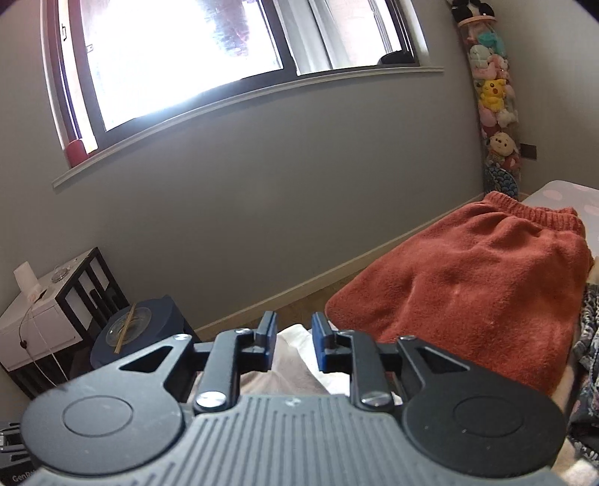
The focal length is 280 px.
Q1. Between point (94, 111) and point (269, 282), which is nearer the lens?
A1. point (94, 111)

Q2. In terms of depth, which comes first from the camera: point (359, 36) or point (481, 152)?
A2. point (359, 36)

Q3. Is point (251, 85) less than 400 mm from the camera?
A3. No.

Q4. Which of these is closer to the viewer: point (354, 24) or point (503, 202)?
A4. point (503, 202)

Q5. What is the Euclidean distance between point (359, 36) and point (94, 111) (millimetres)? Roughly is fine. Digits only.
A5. 1297

